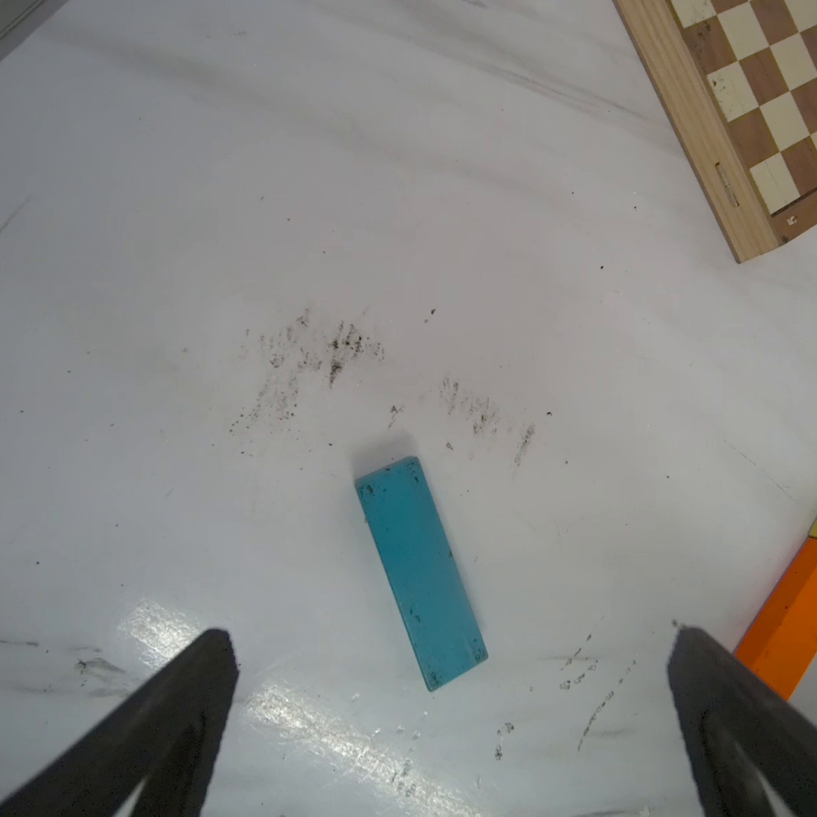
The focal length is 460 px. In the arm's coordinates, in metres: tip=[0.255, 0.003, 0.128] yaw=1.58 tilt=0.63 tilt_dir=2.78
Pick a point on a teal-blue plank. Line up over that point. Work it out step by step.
Teal-blue plank: at (395, 495)
Where the gripper would land: (393, 552)
Offset right in the picture ≈ 0.000 m
Offset up in the picture ≈ 0.023 m
Picture right, in the arm's axes = (cos(yaw), sin(yaw)) = (cos(1.58), sin(1.58)) = (-0.009, 1.000)
Picture up, in the arm's axes = (-sin(yaw), cos(yaw)) = (-1.000, -0.009)
Move = offset right × picture right + offset up × picture up = 0.000 × (-0.009, 1.000) + 0.023 × (-1.000, -0.009) = (-0.023, 0.000) m
New position = tip + move = (0.255, 0.003) + (-0.023, 0.000) = (0.232, 0.003) m
Distance to move = √((-0.023)² + 0.000²) = 0.023 m
Lined up already (within 0.02 m)? 0.023 ≥ 0.02, so no
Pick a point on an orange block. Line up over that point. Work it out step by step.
Orange block: at (803, 608)
Where the gripper would land: (393, 552)
Offset right in the picture ≈ 0.221 m
Offset up in the picture ≈ -0.039 m
Picture right, in the arm's axes = (cos(yaw), sin(yaw)) = (cos(1.58), sin(1.58)) = (-0.009, 1.000)
Picture up, in the arm's axes = (-sin(yaw), cos(yaw)) = (-1.000, -0.009)
Move = offset right × picture right + offset up × picture up = 0.221 × (-0.009, 1.000) + (-0.039) × (-1.000, -0.009) = (0.037, 0.221) m
New position = tip + move = (0.255, 0.003) + (0.037, 0.221) = (0.292, 0.224) m
Distance to move = √(0.037² + 0.221²) = 0.224 m
Lined up already (within 0.02 m)? 0.224 ≥ 0.02, so no
